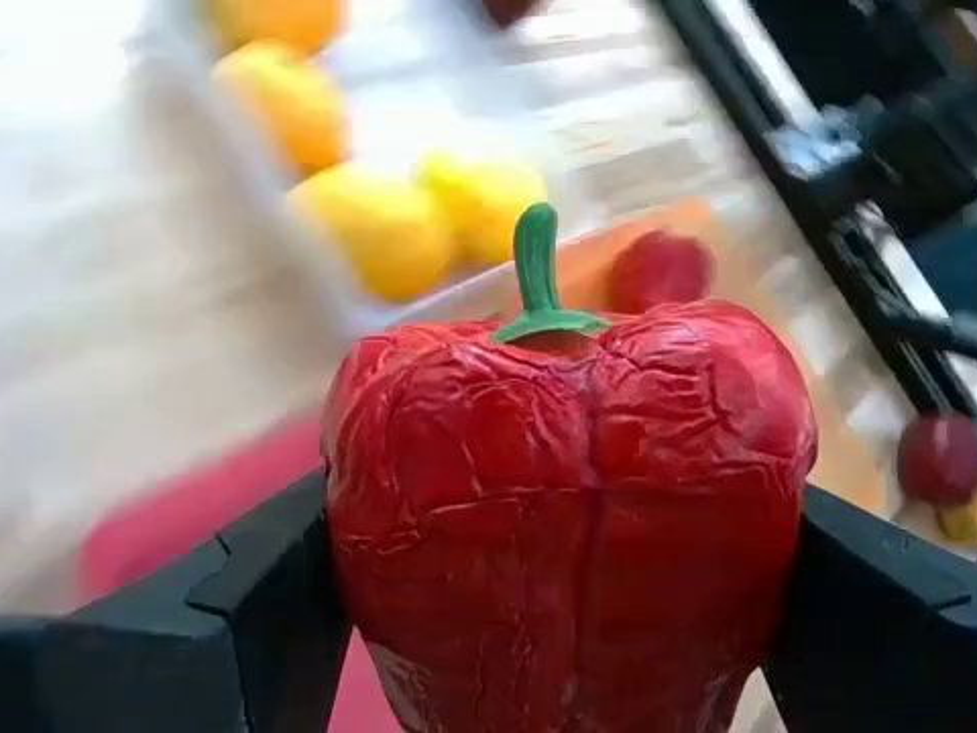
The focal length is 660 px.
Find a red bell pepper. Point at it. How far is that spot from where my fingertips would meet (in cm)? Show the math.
Where the fingertips would meet: at (547, 487), depth ≈ 11.0 cm
Red bell pepper: at (564, 518), depth ≈ 7.3 cm
Forward = object depth − fingertip depth = 7.3 − 11.0 = -3.7 cm
Right of the fingertips ≈ -0.1 cm
Down from the fingertips ≈ -0.3 cm
Distance = √(forward² + right² + down²) = √((-3.7)² + (-0.1)² + (-0.3)²) = 3.7 cm
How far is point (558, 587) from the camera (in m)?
0.07
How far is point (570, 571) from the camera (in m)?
0.07
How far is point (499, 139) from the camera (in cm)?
49.1
